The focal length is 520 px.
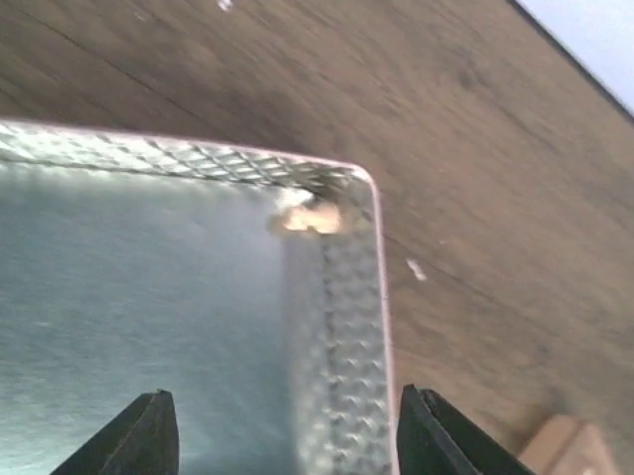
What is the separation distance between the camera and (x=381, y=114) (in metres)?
0.319

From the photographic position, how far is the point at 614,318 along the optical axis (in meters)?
0.415

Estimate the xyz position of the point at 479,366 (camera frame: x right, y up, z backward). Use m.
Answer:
(0.100, -0.079, -0.329)

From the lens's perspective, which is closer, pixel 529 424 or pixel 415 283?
pixel 415 283

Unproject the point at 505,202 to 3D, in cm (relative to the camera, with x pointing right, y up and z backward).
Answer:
(12.9, 2.4, -36.8)

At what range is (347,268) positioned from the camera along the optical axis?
262 mm

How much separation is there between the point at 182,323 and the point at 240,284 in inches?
1.34

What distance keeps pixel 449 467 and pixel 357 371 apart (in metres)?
0.192

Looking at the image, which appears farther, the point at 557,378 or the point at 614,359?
the point at 614,359

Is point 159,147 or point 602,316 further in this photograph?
point 602,316

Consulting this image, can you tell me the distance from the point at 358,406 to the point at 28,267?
0.162 meters

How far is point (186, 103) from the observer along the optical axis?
0.250m

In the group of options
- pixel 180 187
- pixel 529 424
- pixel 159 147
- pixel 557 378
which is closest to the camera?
pixel 159 147

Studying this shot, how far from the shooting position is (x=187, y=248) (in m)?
0.238

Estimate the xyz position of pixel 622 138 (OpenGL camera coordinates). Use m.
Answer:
(0.266, 0.087, -0.468)

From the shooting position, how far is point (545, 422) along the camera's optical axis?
35.3cm

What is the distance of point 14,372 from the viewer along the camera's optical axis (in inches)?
7.55

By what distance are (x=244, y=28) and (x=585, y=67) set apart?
0.346m

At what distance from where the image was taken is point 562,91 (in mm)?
429

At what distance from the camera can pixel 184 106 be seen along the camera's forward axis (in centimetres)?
25.0

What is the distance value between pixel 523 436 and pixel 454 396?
6.6cm

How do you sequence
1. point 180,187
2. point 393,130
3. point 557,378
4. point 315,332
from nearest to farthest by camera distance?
1. point 180,187
2. point 315,332
3. point 393,130
4. point 557,378

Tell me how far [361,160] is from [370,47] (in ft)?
0.248
